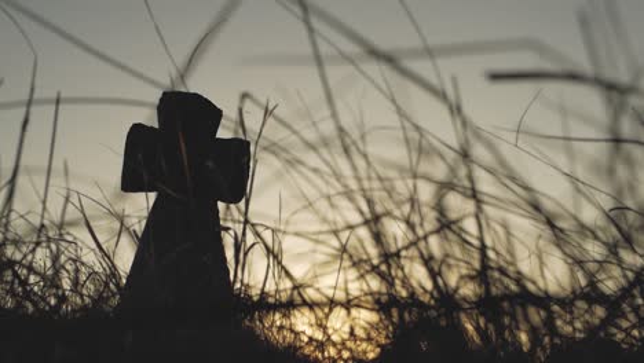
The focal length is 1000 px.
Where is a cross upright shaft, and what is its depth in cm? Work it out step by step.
Location: (183, 213)
Opposite edges: (175, 323), (189, 95)
Apparent size = √((189 − 175)² + (323 − 95)²) = 228 px
Real size ≈ 68.0 cm
Distance from the camera = focal length × real size / apparent size = 1000 × 68.0 / 228 = 298.2 cm
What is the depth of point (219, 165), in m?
2.974
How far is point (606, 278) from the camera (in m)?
1.977
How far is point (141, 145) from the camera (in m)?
2.960
